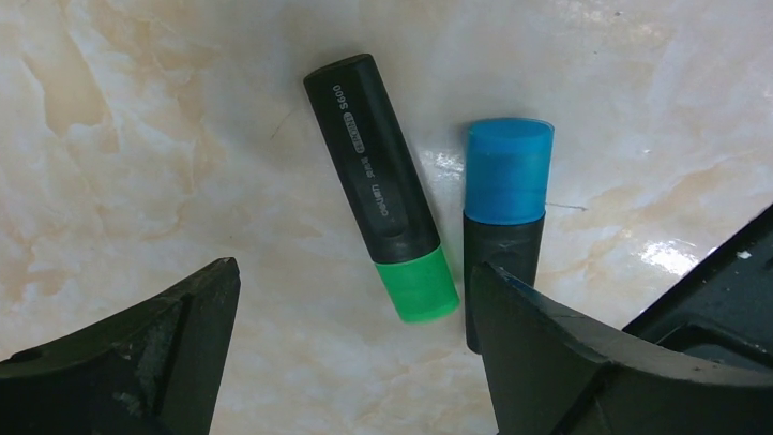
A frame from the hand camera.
Scanning the image like a line of Arabic text, which would you come to first, the green-capped highlighter at column 377, row 188 or the blue-capped highlighter at column 505, row 198?
Answer: the blue-capped highlighter
If someone said the green-capped highlighter at column 377, row 188 is to the right of the blue-capped highlighter at column 505, row 198 in this photo, would they be wrong?
Answer: yes
